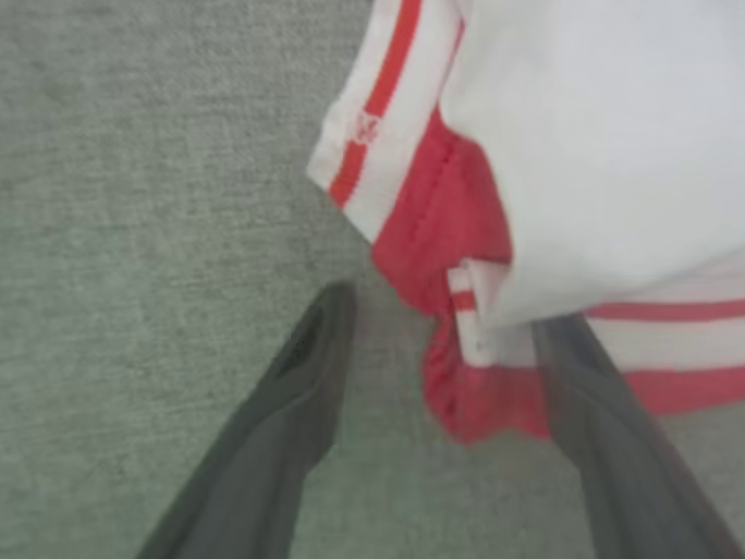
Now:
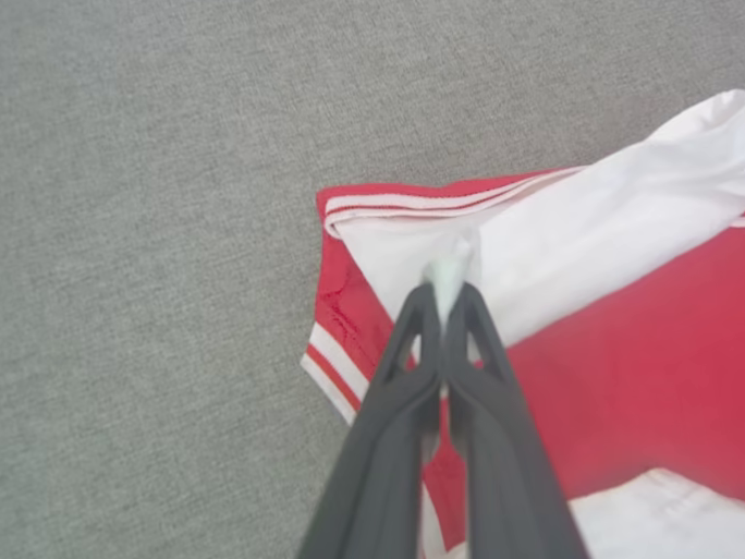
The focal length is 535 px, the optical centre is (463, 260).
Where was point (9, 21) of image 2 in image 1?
out of view
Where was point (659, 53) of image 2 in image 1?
out of view
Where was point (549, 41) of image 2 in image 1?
out of view
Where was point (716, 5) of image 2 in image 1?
out of view
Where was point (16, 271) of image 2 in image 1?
out of view
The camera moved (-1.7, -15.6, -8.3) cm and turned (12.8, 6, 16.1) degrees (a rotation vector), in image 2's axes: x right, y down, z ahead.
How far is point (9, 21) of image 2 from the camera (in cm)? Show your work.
Same point in image 1: out of view, so can't triangulate
Estimated depth ≈ 24.6 cm
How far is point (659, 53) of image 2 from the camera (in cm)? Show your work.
Same point in image 1: out of view, so can't triangulate
Estimated depth ≈ 27.7 cm
